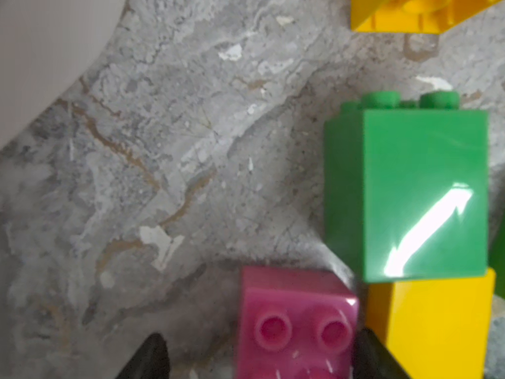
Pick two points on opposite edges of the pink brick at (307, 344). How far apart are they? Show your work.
Real size ≈ 3.1 cm
Endpoints: (237, 338), (353, 348)
Size in the image = √((353 - 237)² + (348 - 338)²) = 116 px
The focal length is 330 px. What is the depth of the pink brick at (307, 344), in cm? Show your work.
Depth = focal length × real size / size in the image = 330 × 3.1 / 116 = 8.8 cm
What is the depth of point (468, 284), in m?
0.098
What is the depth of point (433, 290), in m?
0.097
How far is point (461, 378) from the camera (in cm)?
9.9
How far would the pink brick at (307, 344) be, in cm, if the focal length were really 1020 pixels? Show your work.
Depth = focal length × real size / size in the image = 1020 × 3.1 / 116 = 27.3 cm
